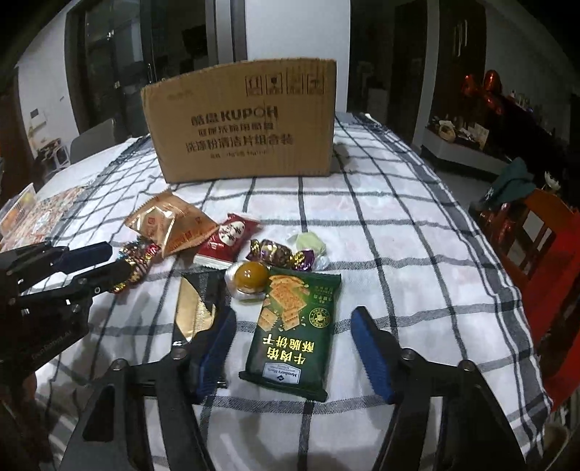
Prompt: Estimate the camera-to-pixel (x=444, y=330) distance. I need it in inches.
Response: Somewhere near 5.3 in.

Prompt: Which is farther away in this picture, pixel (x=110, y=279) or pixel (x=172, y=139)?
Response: Pixel (x=172, y=139) is more distant.

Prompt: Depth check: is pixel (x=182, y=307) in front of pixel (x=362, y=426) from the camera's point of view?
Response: no

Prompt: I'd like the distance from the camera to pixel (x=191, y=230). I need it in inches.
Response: 7.2 in or so.

